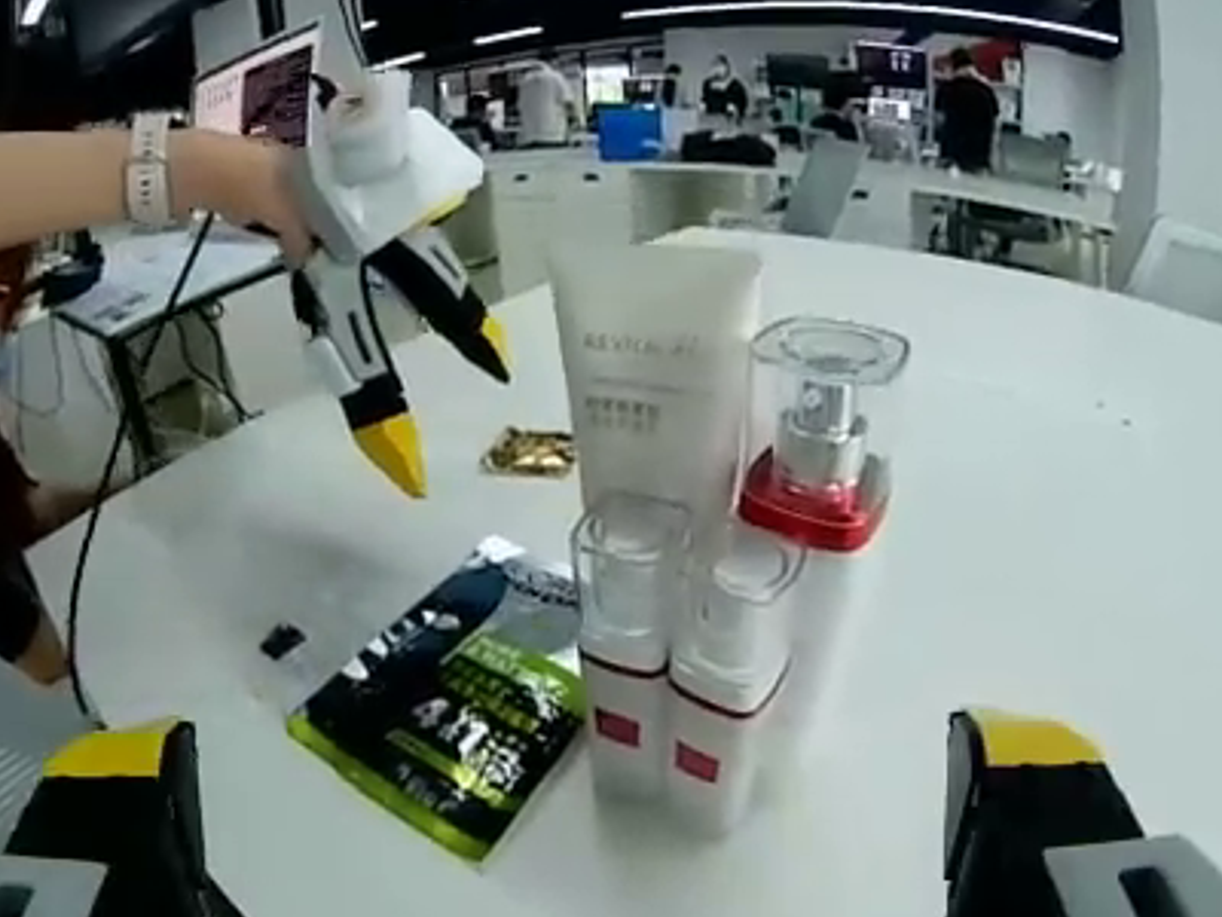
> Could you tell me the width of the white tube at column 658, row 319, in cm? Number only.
5.0
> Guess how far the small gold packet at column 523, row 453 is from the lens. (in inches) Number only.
17.9
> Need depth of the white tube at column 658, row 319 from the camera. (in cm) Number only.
16.5
